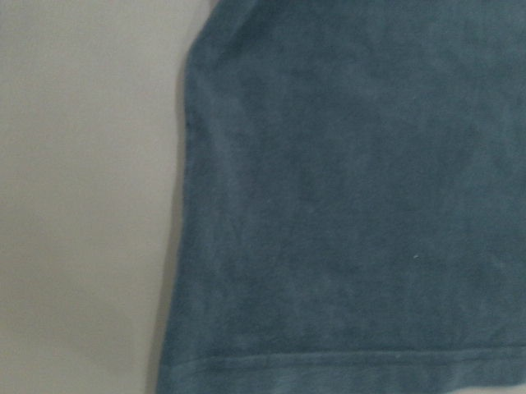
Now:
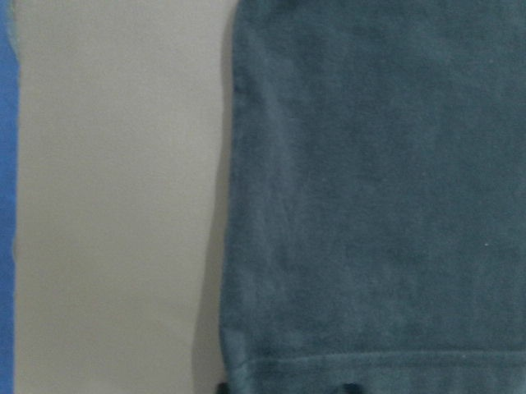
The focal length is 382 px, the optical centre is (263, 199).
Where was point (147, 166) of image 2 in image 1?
[111, 190]
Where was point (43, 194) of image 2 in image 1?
[19, 216]
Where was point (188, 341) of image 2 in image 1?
[147, 343]
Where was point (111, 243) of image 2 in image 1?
[79, 257]
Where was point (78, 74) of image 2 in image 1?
[50, 112]
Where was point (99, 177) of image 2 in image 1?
[69, 201]
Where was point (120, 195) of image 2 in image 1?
[87, 216]
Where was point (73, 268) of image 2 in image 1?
[45, 279]
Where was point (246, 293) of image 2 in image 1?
[198, 300]
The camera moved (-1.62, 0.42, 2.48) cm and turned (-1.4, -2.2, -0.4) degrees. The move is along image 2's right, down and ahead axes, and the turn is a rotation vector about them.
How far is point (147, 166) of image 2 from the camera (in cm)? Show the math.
Match in image 1: (111, 190)
Lens distortion: small
Without the rotation = (111, 190) rotated by (1.4, 2.2, 0.4) degrees = (128, 180)
Parallax in x = 128 − 147 = -19 px
Pixels from centre = 128 − 263 = -135 px
Depth = (focal length × move right − pixels from centre × move ahead) ÷ parallax = (382 × (-1.62) − (-135) × 2.48) ÷ (-19) = (-618.84 − (-334.8)) ÷ (-19) = -284.04 ÷ (-19) = 14.9 cm
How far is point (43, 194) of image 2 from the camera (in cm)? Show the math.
Match in image 1: (19, 216)
Lens distortion: small
Without the rotation = (19, 216) rotated by (1.4, 2.2, 0.4) degrees = (39, 205)
Parallax in y = 205 − 194 = 11 px
Pixels from centre = 205 − 199 = 6 px
Depth = (focal length × move down − pixels from centre × move ahead) ÷ parallax = (382 × 0.42 − 6 × 2.48) ÷ 11 = (160.44 − 14.88) ÷ 11 = 145.56 ÷ 11 = 13.2 cm
